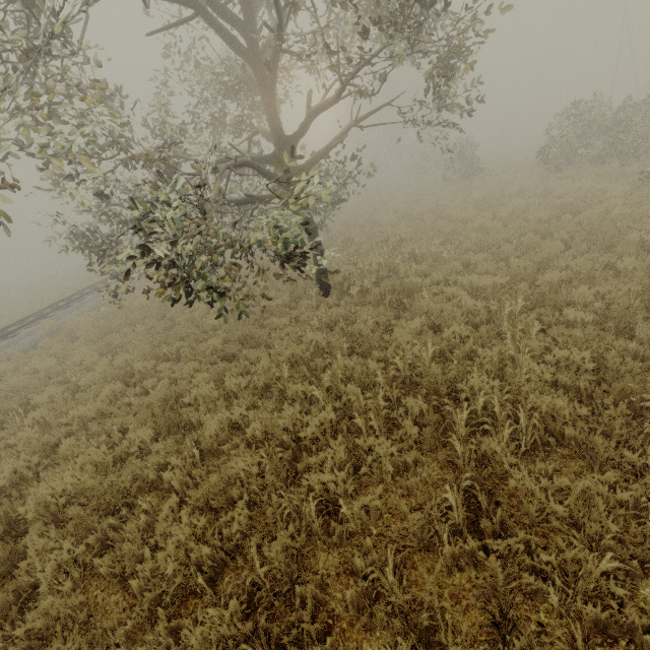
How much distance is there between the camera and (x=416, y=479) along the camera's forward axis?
396 cm

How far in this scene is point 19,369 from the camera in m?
11.0

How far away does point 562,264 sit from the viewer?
771 cm

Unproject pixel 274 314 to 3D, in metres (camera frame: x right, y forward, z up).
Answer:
(-1.49, 9.61, 0.32)

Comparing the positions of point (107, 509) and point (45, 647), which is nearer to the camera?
point (45, 647)

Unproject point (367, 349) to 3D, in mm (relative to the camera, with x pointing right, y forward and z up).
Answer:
(862, 6648, -509)

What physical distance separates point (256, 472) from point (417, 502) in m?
2.19

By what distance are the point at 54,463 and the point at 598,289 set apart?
1116cm

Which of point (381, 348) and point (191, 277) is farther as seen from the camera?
point (381, 348)

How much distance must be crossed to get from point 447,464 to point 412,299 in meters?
4.83

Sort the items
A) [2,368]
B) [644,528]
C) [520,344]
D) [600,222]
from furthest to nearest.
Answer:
[2,368] → [600,222] → [520,344] → [644,528]

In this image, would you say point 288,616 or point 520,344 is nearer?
point 288,616

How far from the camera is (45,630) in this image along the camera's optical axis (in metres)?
3.69

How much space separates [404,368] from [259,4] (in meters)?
9.05

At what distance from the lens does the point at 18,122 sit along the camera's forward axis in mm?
4750

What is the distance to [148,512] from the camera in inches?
189

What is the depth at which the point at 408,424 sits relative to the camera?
14.6 feet

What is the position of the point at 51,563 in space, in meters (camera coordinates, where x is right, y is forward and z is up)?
(-3.21, 3.81, -2.79)

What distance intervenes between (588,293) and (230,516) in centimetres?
742

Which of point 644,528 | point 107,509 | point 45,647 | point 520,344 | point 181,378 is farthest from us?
point 181,378

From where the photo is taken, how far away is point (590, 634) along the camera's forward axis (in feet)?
8.45
